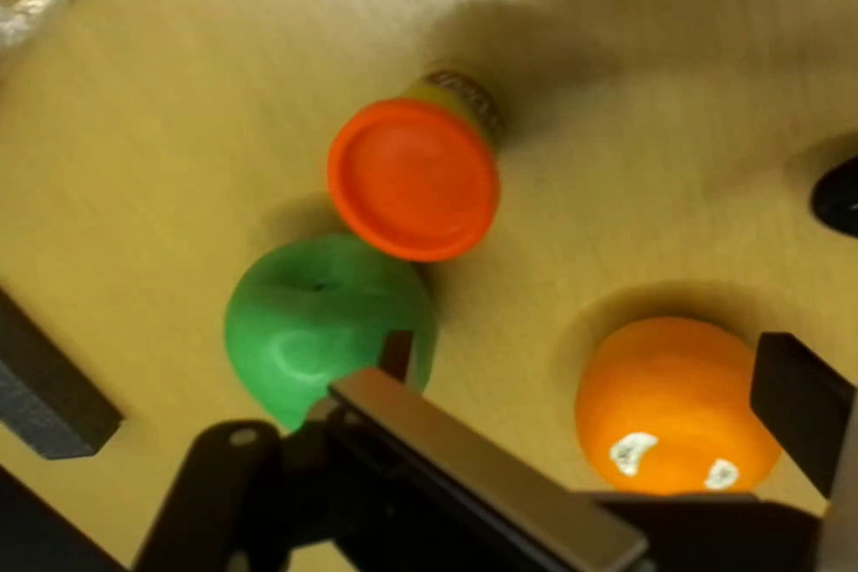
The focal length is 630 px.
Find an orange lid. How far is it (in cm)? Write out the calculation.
Pixel: (413, 164)
Edges: (338, 134), (489, 225)
Size in pixels = sqrt((489 - 338)^2 + (225 - 134)^2) = 176 px
Real size ≈ 5.1 cm
Distance from the camera = focal length * real size / size in pixels = 630 * 5.1 / 176 = 18.3 cm
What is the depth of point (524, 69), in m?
0.209
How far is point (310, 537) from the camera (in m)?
0.112
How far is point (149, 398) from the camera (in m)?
0.389
